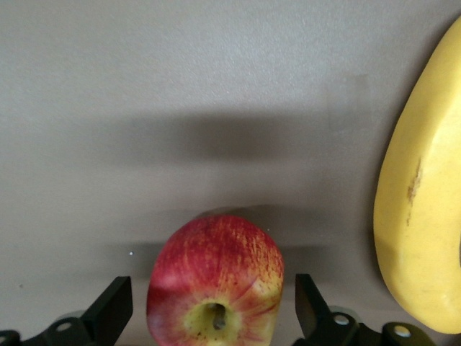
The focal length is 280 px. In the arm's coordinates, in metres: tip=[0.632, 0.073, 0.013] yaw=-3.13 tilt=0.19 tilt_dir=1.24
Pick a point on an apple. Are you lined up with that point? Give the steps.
Apple: at (217, 284)
Spot straight below the gripper: (215, 281)
Error right in the picture ≈ 0.007 m
Error up in the picture ≈ 0.030 m
Picture right, in the arm's axes = (cos(yaw), sin(yaw)) = (cos(-3.13), sin(-3.13)) = (-1.000, -0.012)
Picture up, in the arm's axes = (-sin(yaw), cos(yaw)) = (0.012, -1.000)
Move = error right * picture right + error up * picture up = 0.007 * (-1.000, -0.012) + 0.030 * (0.012, -1.000) = (-0.007, -0.030) m
Goal = tip + move = (0.632, 0.073) + (-0.007, -0.030) = (0.625, 0.043) m
Distance to move = sqrt((-0.007)^2 + (-0.030)^2) = 0.031 m
Lined up (within 0.02 m)? 0.031 >= 0.02, so no
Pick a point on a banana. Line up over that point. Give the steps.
Banana: at (416, 213)
Spot straight below the gripper: (215, 281)
Error right in the picture ≈ 0.101 m
Error up in the picture ≈ 0.050 m
Picture right, in the arm's axes = (cos(yaw), sin(yaw)) = (cos(-3.13), sin(-3.13)) = (-1.000, -0.012)
Picture up, in the arm's axes = (-sin(yaw), cos(yaw)) = (0.012, -1.000)
Move = error right * picture right + error up * picture up = 0.101 * (-1.000, -0.012) + 0.050 * (0.012, -1.000) = (-0.100, -0.051) m
Goal = tip + move = (0.632, 0.073) + (-0.100, -0.051) = (0.532, 0.022) m
Distance to move = sqrt((-0.100)^2 + (-0.051)^2) = 0.112 m
Already lined up (within 0.02 m)? 0.112 >= 0.02, so no
